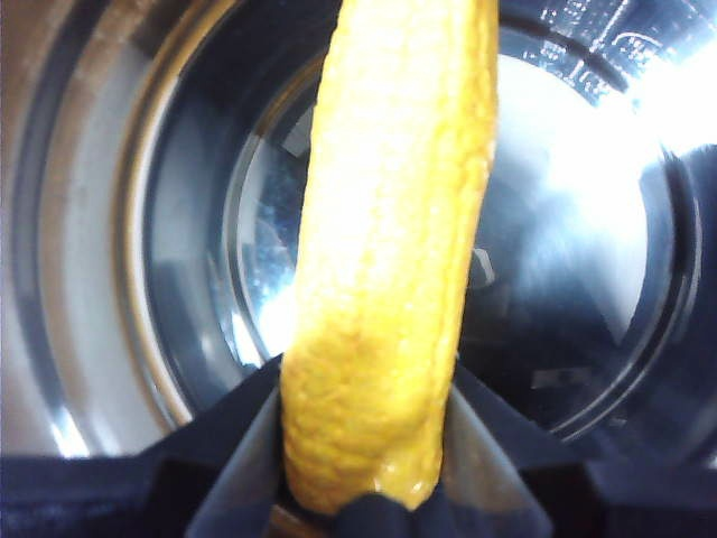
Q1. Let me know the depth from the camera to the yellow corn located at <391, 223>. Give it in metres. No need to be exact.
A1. 0.10 m

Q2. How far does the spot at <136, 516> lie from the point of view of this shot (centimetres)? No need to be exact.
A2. 8 cm

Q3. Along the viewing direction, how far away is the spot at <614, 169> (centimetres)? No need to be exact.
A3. 16 cm

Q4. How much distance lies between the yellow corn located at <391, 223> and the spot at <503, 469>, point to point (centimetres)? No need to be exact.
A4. 5 cm

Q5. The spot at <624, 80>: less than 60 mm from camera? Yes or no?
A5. No

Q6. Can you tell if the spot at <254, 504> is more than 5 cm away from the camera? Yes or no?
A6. Yes

